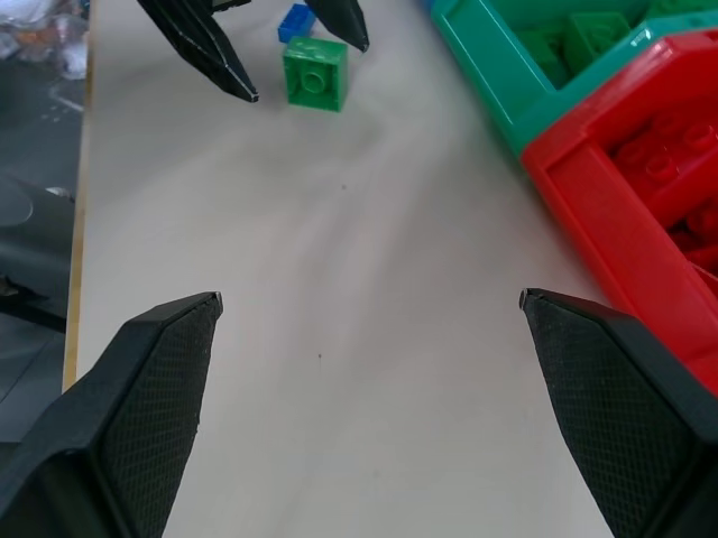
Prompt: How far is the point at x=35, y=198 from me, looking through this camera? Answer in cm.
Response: 37.9 cm.

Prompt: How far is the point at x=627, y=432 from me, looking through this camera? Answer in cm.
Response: 6.6 cm.

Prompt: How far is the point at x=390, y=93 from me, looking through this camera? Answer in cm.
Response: 27.3 cm.

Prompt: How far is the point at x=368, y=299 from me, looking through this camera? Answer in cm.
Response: 19.8 cm.

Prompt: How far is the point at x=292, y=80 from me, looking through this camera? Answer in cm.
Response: 24.3 cm.

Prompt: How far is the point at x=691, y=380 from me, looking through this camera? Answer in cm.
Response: 6.3 cm.

